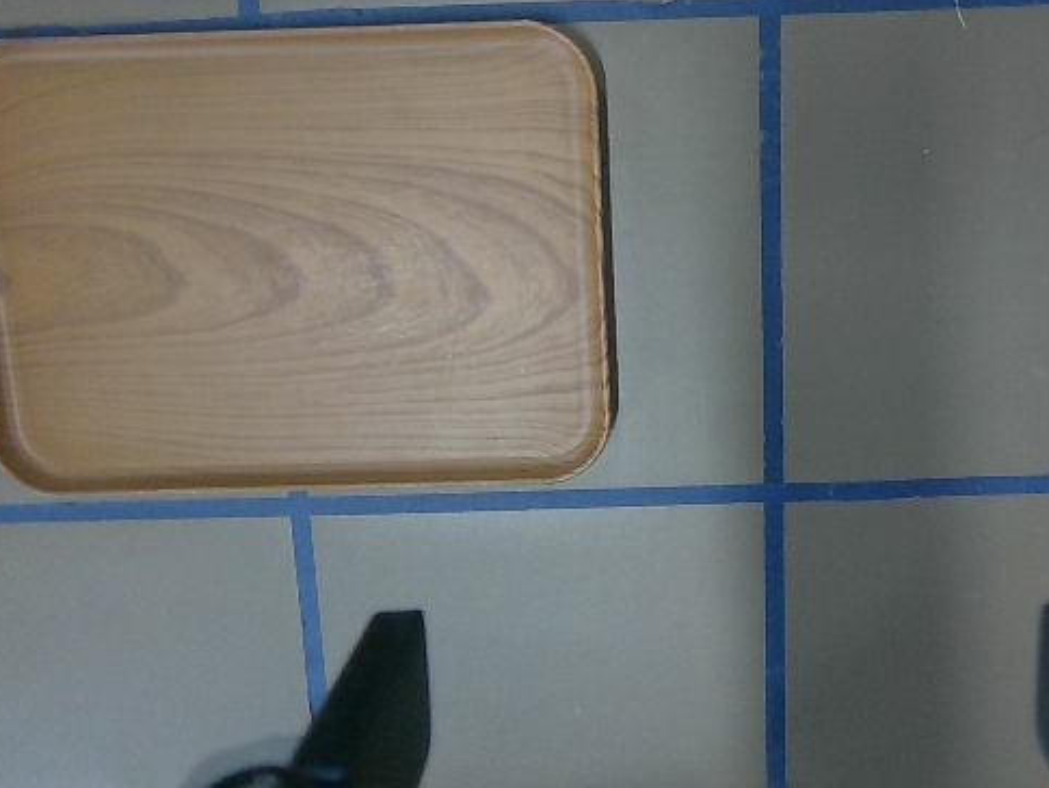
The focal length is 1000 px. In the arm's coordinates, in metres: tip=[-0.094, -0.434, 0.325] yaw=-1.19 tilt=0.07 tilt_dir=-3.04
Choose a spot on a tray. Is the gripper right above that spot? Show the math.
Tray: pixel (275, 256)
Spot straight below the gripper: (687, 272)
Gap right in the image: about -0.200 m
Gap up in the image: about 0.009 m
Image right, in the arm's axes = (cos(yaw), sin(yaw)) = (cos(-1.19), sin(-1.19)) = (0.372, -0.928)
Image up, in the arm's axes = (-sin(yaw), cos(yaw)) = (0.928, 0.372)
Move = gap right * image right + gap up * image up = -0.200 * (0.372, -0.928) + 0.009 * (0.928, 0.372) = (-0.066, 0.189) m
New position = tip + move = (-0.094, -0.434) + (-0.066, 0.189) = (-0.160, -0.245) m
Distance to move = sqrt((-0.066)^2 + 0.189^2) = 0.200 m
Lined up (within 0.02 m)? 0.200 >= 0.02, so no
